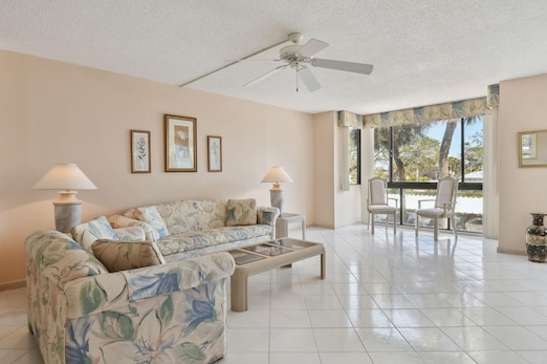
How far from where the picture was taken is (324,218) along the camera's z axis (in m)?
6.53

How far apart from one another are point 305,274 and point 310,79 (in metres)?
2.19

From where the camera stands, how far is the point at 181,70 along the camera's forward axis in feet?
12.2

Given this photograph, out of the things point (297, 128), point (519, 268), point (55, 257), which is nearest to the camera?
point (55, 257)

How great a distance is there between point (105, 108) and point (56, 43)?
36.3 inches

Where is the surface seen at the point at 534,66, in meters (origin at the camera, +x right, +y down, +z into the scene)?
(3.20, -1.42, 3.74)

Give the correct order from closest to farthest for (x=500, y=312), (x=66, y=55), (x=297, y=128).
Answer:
(x=500, y=312), (x=66, y=55), (x=297, y=128)

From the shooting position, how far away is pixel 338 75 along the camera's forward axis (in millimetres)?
3931

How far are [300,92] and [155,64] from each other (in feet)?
7.37

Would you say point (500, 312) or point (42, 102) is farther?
point (42, 102)

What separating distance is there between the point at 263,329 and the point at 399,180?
5239mm

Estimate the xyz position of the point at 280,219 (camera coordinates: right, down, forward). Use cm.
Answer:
(10, 59, 475)

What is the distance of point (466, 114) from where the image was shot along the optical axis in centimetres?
535

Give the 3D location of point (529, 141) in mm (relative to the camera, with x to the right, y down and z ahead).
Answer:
(3506, -565, 4200)

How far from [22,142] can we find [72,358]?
2.74m

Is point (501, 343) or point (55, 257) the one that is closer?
point (55, 257)

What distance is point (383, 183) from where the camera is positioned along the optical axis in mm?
6135

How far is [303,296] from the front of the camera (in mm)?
2943

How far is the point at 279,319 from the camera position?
248 centimetres

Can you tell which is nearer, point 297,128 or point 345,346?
point 345,346

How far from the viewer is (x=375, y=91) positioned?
15.8ft

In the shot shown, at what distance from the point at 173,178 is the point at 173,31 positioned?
2.20 metres

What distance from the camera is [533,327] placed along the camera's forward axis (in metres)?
2.35
